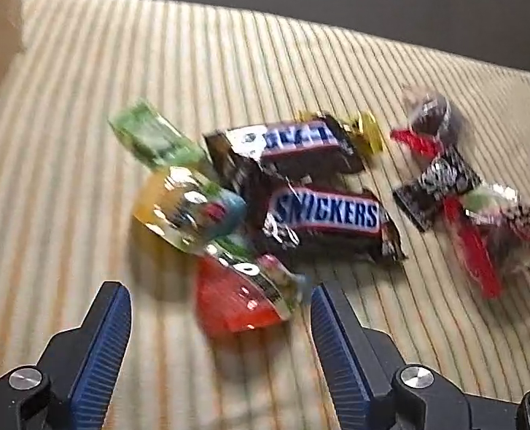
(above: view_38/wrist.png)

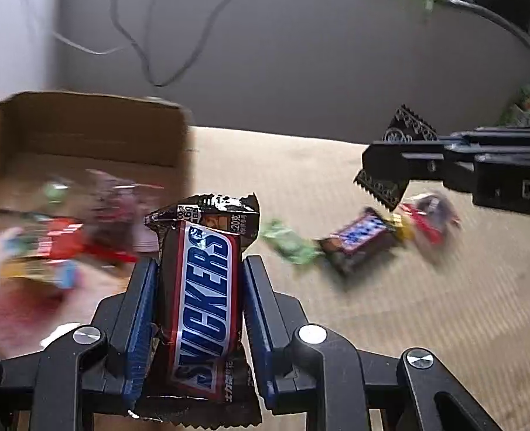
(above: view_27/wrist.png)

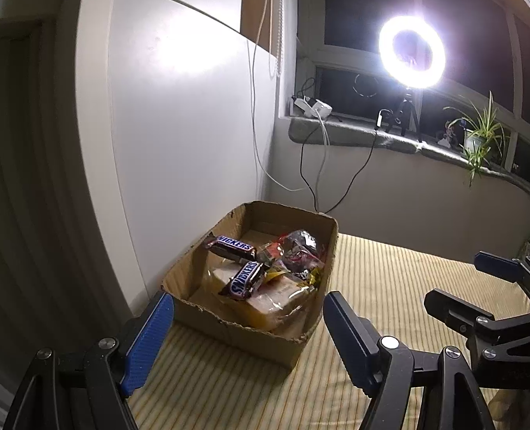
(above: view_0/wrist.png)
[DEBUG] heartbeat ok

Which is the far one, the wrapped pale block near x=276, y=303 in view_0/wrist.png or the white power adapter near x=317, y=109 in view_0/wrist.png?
the white power adapter

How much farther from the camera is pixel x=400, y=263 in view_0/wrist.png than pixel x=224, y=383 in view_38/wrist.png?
24.2 cm

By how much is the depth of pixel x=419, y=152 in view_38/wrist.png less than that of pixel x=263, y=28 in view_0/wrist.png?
32.5 cm

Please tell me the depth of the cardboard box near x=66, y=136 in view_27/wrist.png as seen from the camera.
27.3 cm

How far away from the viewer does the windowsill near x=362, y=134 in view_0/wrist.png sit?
65.9 cm

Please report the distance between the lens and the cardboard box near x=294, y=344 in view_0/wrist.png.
18.1 cm

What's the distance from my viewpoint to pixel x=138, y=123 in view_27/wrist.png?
27.5 cm

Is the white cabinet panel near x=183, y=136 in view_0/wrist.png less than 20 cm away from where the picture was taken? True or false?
false

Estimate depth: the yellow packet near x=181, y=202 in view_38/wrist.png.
17.2 cm

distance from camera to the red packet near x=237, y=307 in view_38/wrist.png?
15.4 cm

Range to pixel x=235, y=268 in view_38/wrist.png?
16.2 cm

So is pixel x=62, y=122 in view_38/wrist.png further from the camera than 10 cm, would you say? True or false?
true

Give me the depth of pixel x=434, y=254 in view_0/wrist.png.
72.6 cm

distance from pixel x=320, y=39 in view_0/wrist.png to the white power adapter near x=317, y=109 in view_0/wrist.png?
87.5 cm

